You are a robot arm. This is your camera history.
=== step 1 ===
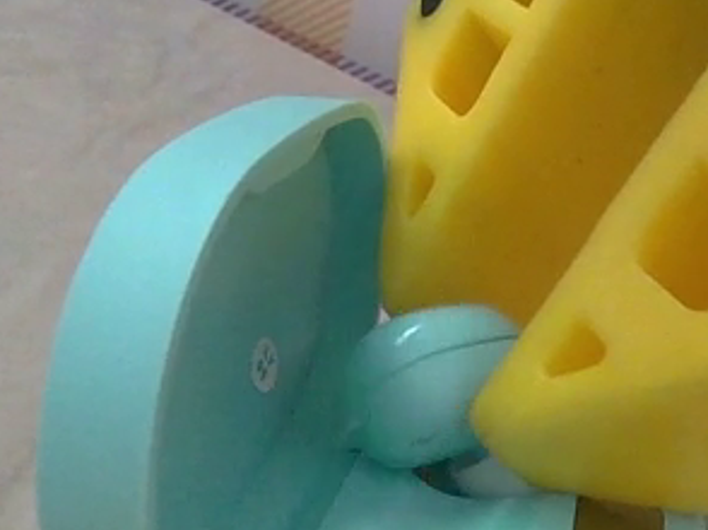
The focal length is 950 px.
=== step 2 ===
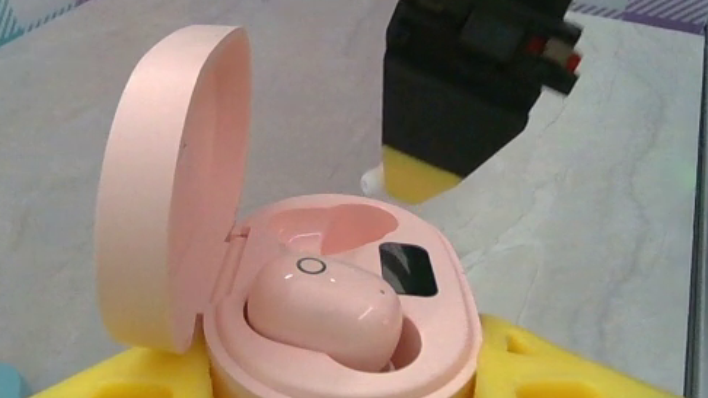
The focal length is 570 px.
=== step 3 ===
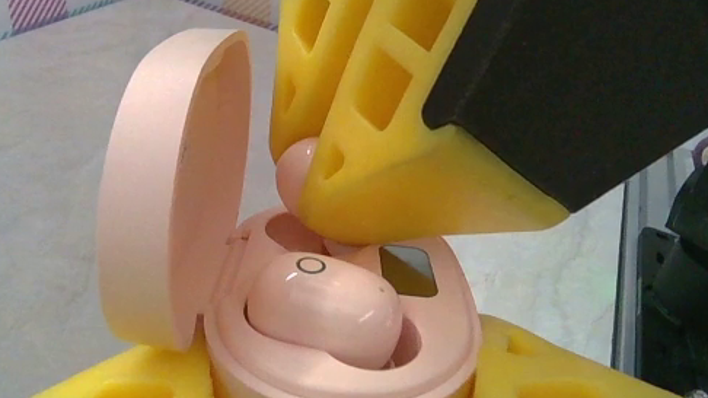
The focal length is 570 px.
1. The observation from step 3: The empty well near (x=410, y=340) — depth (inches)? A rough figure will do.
3 inches
